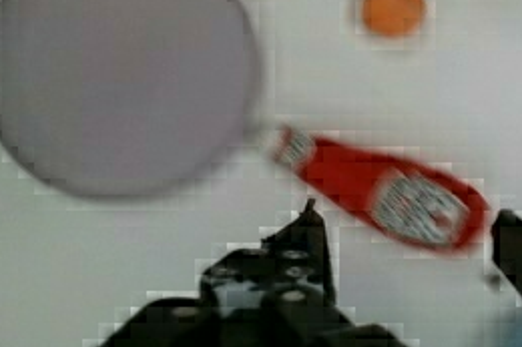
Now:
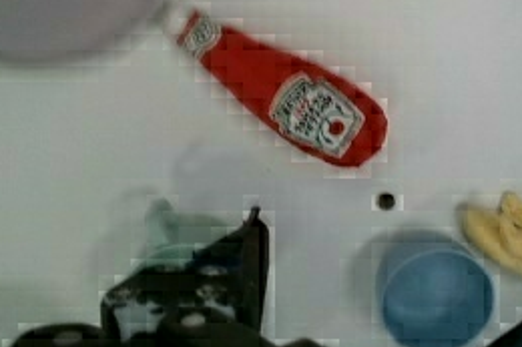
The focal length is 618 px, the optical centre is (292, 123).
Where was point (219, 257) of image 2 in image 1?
on the gripper
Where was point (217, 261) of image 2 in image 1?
on the gripper
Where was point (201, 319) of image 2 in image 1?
on the gripper
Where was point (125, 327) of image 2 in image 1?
on the gripper
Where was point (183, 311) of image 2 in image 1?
on the gripper
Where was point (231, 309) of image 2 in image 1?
on the gripper
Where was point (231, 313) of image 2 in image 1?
on the gripper
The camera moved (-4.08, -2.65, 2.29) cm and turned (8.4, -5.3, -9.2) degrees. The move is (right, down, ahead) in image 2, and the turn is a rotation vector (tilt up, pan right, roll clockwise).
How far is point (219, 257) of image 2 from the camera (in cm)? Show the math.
Match in image 1: it moves with the camera, so can't triangulate
Estimated depth ≈ 13.1 cm
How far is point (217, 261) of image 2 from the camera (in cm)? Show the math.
Match in image 1: it moves with the camera, so can't triangulate
Estimated depth ≈ 12.9 cm
